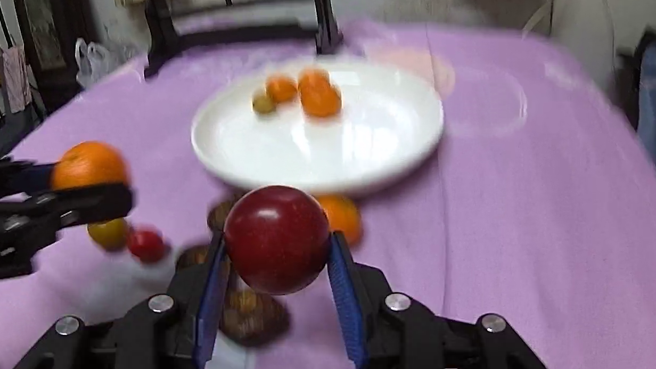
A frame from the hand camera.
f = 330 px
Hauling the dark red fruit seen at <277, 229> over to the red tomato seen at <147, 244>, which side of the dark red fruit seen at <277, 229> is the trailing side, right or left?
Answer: Right
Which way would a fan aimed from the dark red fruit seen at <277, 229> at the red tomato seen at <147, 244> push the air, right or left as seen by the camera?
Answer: Left
